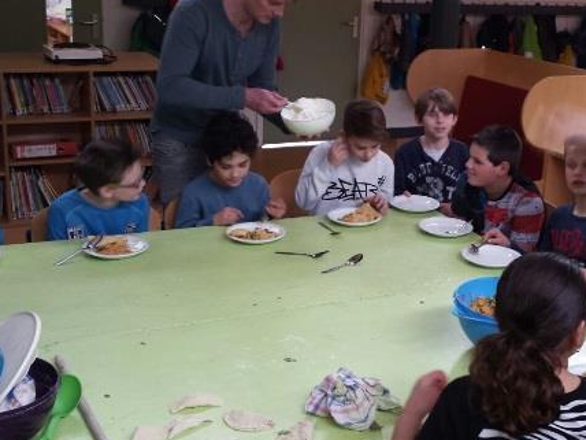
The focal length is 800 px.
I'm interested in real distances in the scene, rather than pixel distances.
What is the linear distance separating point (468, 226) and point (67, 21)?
6.35 m

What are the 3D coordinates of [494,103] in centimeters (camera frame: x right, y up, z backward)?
(116, 67, -453)

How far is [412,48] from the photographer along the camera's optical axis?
6554mm

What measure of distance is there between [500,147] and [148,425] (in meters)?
1.65

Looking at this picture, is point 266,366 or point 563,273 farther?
point 266,366

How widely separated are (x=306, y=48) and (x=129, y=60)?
5.92ft

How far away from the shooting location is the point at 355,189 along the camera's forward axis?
302cm

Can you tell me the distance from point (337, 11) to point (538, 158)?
2.59m

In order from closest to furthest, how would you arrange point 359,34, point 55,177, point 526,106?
1. point 526,106
2. point 55,177
3. point 359,34

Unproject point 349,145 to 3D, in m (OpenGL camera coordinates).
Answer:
(0.21, 0.28, -2.99)

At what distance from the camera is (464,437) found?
4.17ft

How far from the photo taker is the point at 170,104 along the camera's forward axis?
2865 mm

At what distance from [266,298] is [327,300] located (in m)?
0.16

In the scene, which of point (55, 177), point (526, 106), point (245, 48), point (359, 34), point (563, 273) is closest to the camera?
point (563, 273)

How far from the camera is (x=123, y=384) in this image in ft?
5.31

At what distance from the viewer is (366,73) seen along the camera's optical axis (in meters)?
6.64

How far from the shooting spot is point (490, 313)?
174 centimetres

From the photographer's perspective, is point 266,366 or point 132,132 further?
point 132,132

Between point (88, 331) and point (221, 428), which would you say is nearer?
point (221, 428)

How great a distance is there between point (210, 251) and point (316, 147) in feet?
2.81

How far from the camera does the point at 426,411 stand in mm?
1406

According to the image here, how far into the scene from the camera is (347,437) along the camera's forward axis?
1444mm

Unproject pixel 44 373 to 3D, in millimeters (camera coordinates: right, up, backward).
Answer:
(-444, -275, -1500)
